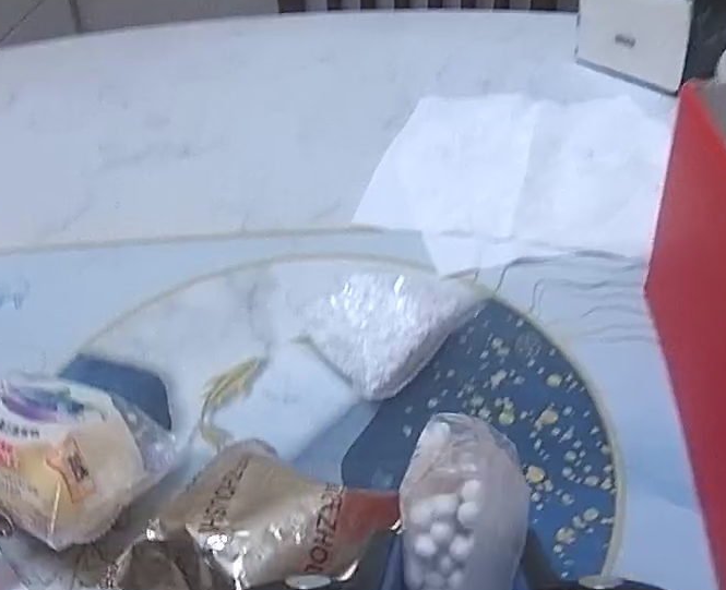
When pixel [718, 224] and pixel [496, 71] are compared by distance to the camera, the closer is pixel [718, 224].
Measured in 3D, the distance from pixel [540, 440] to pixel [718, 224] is 10.7 centimetres.
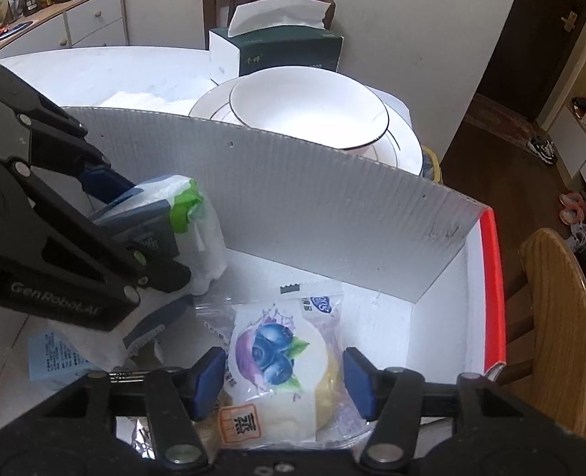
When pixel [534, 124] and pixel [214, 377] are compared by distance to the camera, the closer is pixel [214, 377].
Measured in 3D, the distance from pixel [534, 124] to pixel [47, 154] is 308.8 centimetres.
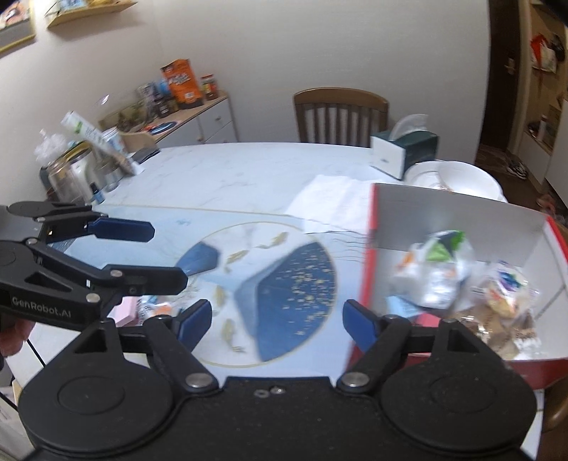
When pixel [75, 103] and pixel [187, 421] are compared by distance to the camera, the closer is pixel [187, 421].
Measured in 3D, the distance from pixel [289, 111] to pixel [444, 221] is 111.0 centimetres.
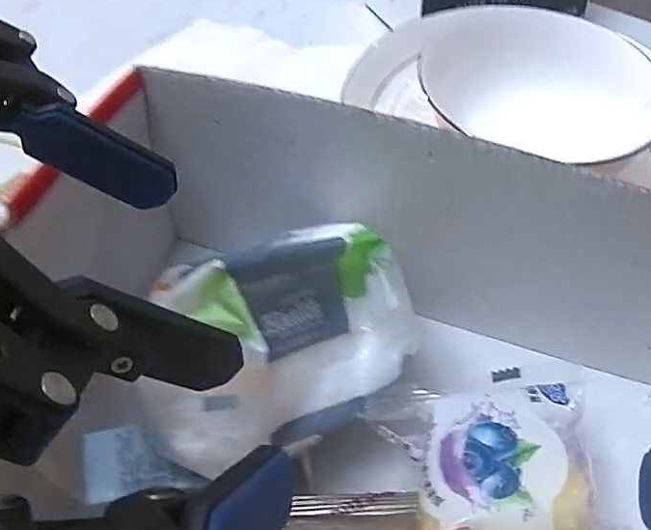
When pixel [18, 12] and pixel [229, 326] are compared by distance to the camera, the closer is pixel [229, 326].
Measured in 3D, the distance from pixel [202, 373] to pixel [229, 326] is 6.1 centimetres.
